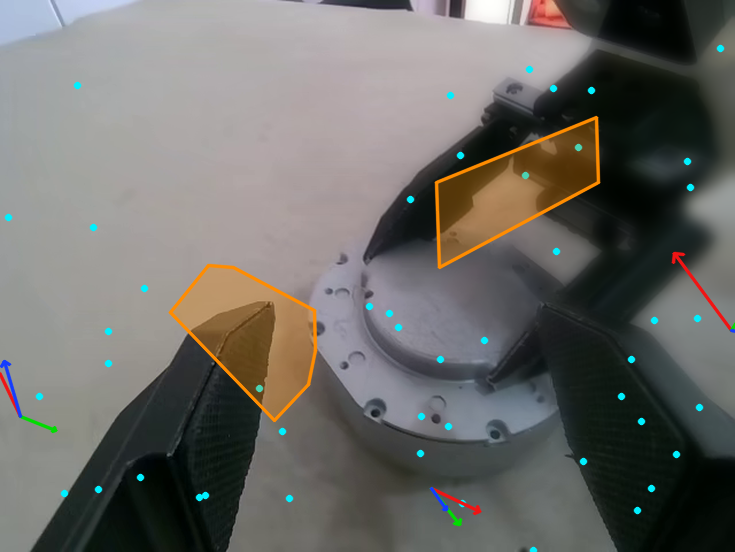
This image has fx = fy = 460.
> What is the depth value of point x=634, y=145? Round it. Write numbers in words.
twelve centimetres
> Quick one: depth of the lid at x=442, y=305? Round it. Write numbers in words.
fourteen centimetres
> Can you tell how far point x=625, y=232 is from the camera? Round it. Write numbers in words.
thirteen centimetres
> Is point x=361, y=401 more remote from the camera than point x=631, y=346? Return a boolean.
true
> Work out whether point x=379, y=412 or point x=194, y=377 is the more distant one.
point x=379, y=412
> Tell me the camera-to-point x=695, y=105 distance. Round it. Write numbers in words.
twelve centimetres
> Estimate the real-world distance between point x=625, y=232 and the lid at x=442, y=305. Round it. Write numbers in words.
six centimetres
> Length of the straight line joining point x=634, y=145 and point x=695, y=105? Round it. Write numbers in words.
two centimetres
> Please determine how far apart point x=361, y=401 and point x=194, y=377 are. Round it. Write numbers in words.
six centimetres
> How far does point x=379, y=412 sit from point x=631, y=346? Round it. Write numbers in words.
six centimetres
